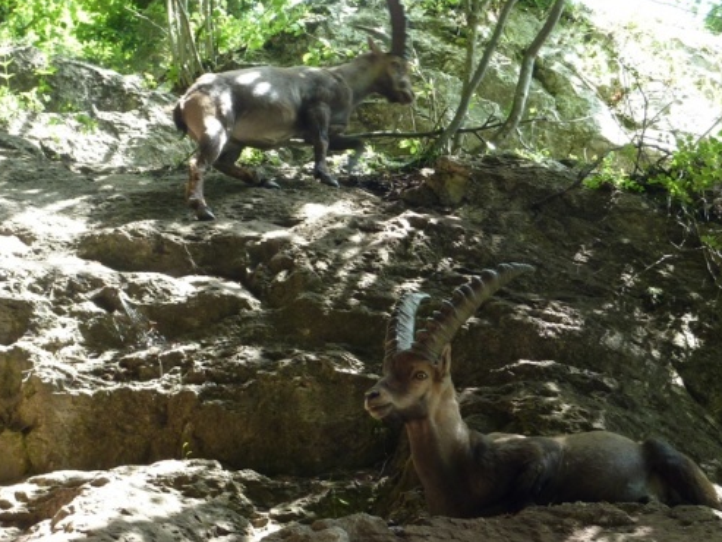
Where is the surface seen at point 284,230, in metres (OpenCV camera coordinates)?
(-0.65, -0.34, 8.29)

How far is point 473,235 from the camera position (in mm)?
8591

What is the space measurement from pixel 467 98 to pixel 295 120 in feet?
6.16

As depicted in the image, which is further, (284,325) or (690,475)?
(284,325)

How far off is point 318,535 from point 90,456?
2440 millimetres

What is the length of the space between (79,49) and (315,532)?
16907mm

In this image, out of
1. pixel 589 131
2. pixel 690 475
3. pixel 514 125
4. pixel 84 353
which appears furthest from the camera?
pixel 589 131

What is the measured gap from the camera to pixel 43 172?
32.5 feet

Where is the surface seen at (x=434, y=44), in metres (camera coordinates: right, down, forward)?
(1.23, -3.80, 16.42)

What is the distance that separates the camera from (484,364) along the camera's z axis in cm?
704

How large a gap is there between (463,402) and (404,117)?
30.6ft

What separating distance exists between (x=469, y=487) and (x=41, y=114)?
8.39 metres

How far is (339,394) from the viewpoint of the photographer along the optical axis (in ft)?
21.5

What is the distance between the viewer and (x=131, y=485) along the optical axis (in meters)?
5.42

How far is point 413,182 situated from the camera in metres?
9.53

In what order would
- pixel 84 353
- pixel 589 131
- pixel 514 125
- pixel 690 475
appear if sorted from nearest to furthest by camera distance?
pixel 690 475 < pixel 84 353 < pixel 514 125 < pixel 589 131

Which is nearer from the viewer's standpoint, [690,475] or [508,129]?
[690,475]

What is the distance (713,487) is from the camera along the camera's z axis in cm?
584

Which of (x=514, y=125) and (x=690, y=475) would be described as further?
(x=514, y=125)

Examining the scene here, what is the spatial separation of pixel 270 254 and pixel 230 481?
2.46 m

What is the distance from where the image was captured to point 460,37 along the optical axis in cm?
1668

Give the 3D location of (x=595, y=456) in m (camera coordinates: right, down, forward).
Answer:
(1.32, 1.04, 5.54)

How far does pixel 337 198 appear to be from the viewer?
9390mm
